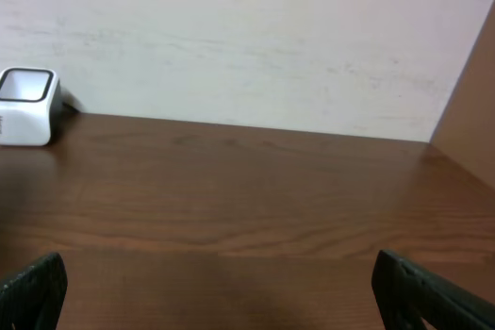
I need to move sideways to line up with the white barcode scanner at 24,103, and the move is 0.270 m left.
